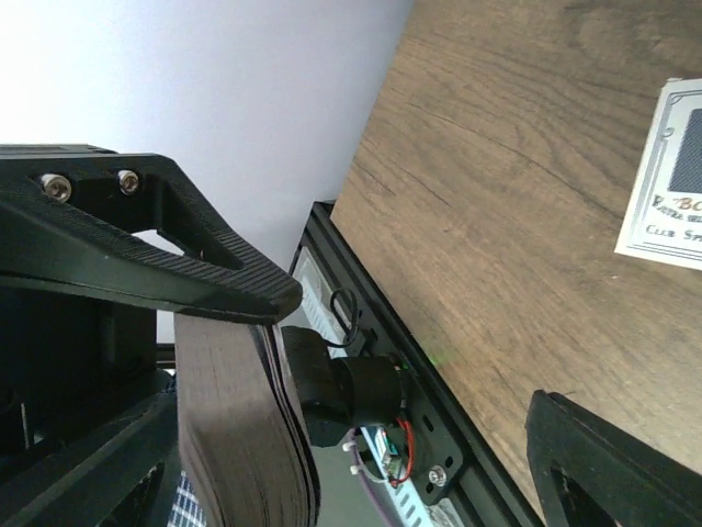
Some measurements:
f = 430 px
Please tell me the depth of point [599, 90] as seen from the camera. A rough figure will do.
11 inches
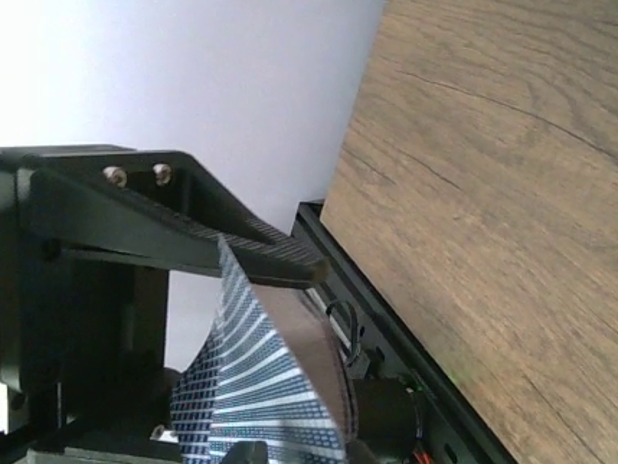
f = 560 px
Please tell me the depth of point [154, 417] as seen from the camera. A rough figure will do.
7 inches
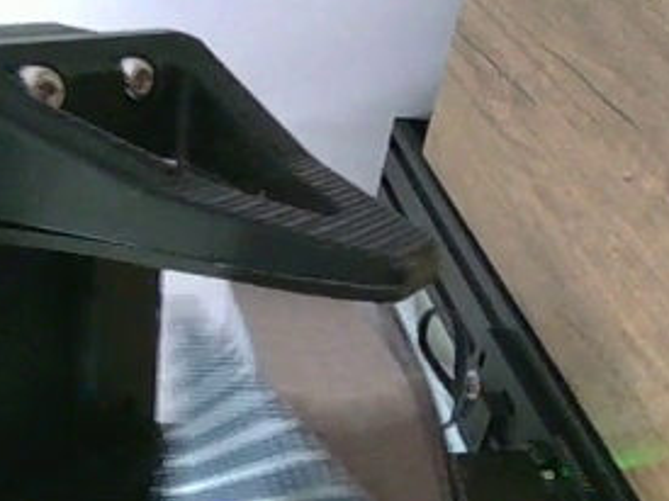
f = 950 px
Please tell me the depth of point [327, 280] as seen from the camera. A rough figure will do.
5 inches
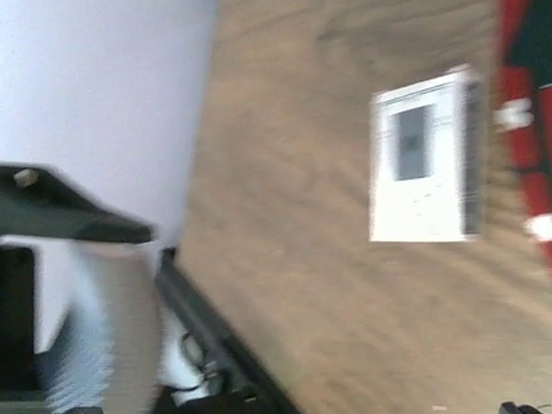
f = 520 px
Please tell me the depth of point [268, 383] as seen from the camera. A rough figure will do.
18 inches
